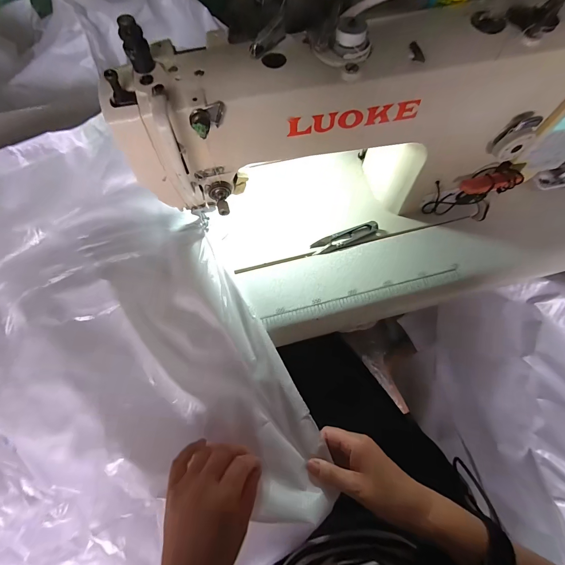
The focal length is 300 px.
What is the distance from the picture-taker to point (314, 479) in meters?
0.336

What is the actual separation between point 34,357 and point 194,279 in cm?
19.9

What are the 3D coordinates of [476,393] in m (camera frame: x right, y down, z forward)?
(0.335, 0.191, 0.520)

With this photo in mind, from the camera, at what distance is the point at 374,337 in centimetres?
120.1

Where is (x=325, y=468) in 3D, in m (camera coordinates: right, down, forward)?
(0.048, 0.205, 0.334)

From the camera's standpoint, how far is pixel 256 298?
0.407 meters

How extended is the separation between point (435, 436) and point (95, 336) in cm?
58.2

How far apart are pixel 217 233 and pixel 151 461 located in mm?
298

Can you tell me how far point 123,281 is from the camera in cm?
40.0

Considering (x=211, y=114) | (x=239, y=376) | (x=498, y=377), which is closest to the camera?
(x=211, y=114)

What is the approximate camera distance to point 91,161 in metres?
0.446

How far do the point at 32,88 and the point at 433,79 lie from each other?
99.3 cm

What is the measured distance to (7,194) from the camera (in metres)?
0.393

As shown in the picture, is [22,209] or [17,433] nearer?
[17,433]

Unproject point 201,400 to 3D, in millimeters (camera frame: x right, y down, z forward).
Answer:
(-99, 143, 366)

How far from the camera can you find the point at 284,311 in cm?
40.4

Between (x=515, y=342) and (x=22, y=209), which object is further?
(x=515, y=342)

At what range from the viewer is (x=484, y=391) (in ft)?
1.690

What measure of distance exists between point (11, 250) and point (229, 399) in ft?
1.164

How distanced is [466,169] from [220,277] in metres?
0.358

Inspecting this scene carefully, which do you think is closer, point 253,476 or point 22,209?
point 253,476

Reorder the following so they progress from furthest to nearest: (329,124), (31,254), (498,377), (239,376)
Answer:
(498,377) → (31,254) → (239,376) → (329,124)

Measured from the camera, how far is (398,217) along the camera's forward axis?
0.461m
